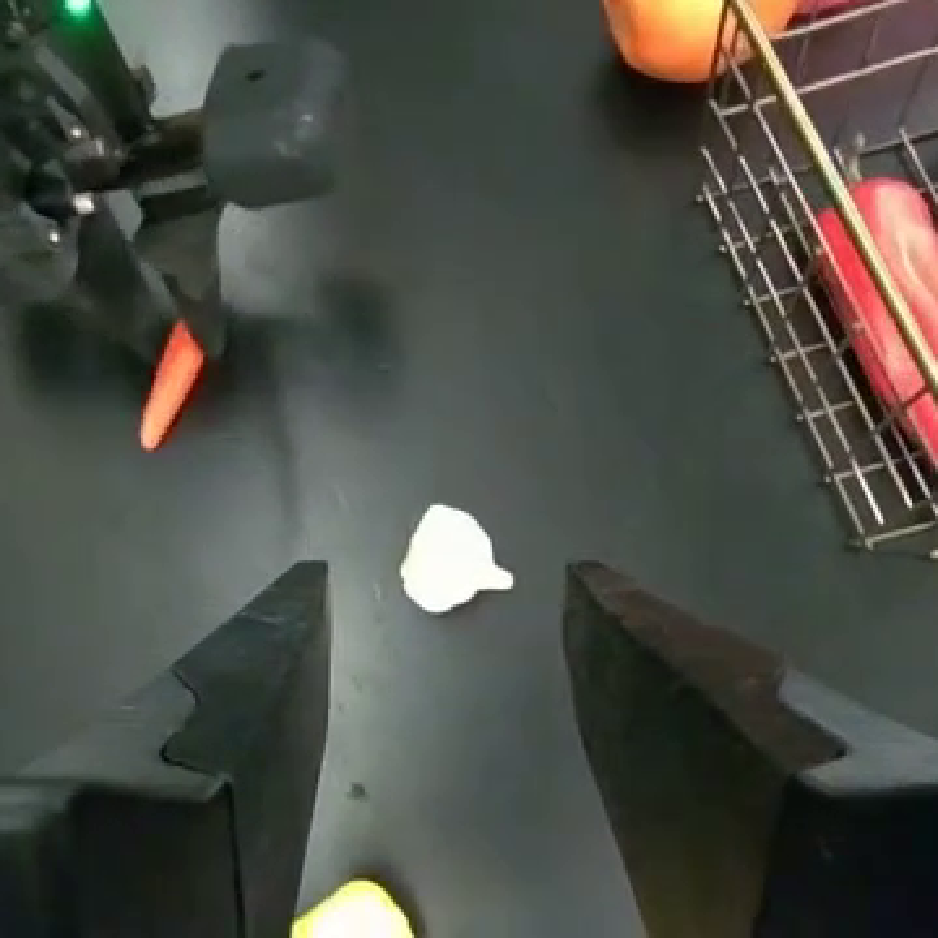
### What's the straight-line gap from fingertip to the garlic near x=457, y=558? No need to be exact. Tell me briefly.
About 179 millimetres.

